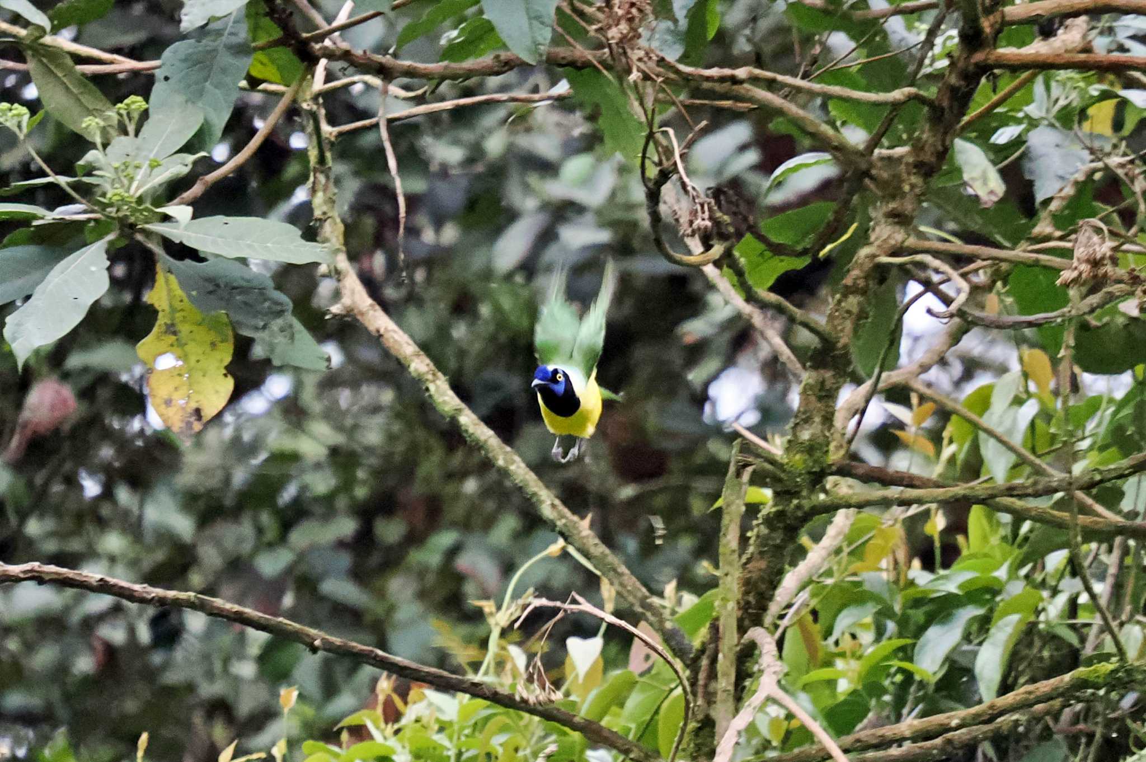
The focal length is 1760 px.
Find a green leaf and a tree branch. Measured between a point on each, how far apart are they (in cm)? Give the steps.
Green leaf: pixel (244, 239), depth ≈ 159.2 cm
Tree branch: pixel (466, 415), depth ≈ 172.0 cm
Difference in the image plane ≈ 25.2 cm
Depth difference = 172.0 - 159.2 = 12.8 cm
Total distance = sqrt(difference in the image plane^2 + depth difference^2) = sqrt(25.2^2 + 12.8^2) = 28.3 cm
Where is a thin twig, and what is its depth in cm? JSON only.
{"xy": [392, 173], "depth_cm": 178.6}
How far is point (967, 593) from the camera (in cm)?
196.5
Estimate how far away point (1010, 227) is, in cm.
189.0
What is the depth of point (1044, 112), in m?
1.890
